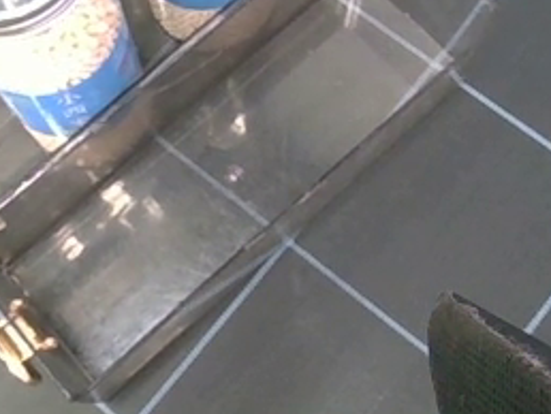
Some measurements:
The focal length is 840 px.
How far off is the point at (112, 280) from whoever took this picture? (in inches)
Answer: About 14.6 in
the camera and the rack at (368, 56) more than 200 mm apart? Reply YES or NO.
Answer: YES
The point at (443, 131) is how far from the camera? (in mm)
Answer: About 390 mm
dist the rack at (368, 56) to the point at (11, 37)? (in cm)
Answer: About 19.2 cm
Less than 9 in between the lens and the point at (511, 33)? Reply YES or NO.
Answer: NO
